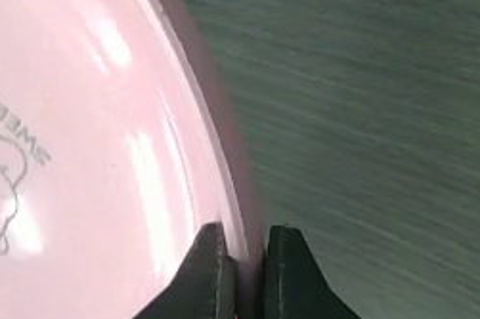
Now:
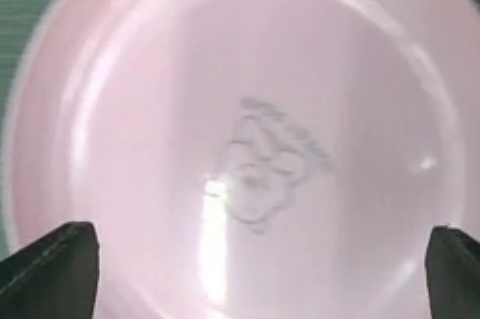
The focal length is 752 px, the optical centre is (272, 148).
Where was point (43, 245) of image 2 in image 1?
on the gripper
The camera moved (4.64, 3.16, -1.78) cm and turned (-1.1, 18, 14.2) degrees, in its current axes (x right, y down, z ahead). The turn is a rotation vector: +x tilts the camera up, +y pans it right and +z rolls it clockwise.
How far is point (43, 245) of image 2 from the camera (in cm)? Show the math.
Same point in image 1: it moves with the camera, so can't triangulate
Depth by eye ~ 12.6 cm
